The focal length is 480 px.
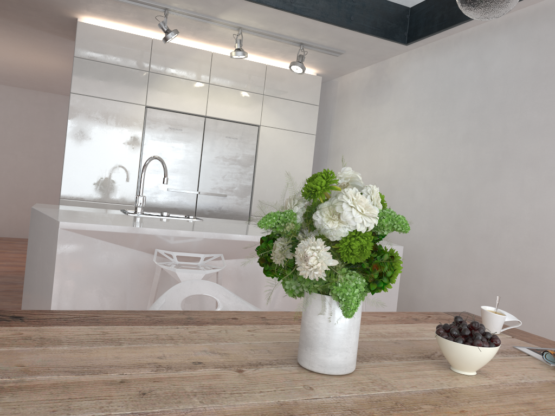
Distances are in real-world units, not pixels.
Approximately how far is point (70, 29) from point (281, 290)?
3.39 meters

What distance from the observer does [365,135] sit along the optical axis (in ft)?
15.4

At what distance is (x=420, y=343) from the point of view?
135 cm

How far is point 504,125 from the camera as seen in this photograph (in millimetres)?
3181

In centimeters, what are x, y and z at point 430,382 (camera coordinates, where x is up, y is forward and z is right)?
(-38, 104, 33)

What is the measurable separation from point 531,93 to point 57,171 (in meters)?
7.55

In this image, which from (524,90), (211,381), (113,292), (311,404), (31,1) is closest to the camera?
(311,404)

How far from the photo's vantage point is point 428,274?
3.71 metres

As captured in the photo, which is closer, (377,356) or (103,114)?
(377,356)

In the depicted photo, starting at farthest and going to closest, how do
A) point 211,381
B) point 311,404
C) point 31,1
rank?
point 31,1, point 211,381, point 311,404

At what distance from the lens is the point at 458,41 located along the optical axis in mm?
3646

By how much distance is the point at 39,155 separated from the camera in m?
8.17

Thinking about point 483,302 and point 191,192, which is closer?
point 483,302

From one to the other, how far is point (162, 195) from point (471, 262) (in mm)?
2735

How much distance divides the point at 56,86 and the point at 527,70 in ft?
22.4

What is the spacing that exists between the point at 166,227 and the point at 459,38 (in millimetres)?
2616

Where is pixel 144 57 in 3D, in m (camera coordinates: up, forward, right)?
(1.37, 4.35, -1.21)

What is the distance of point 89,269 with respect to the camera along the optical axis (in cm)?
249

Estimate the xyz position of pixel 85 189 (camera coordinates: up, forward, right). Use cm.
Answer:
(16, 422, -169)

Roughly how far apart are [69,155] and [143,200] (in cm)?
148

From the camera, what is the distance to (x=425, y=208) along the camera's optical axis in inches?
150

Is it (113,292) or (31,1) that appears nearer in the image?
(113,292)

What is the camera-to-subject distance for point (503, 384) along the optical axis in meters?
1.07
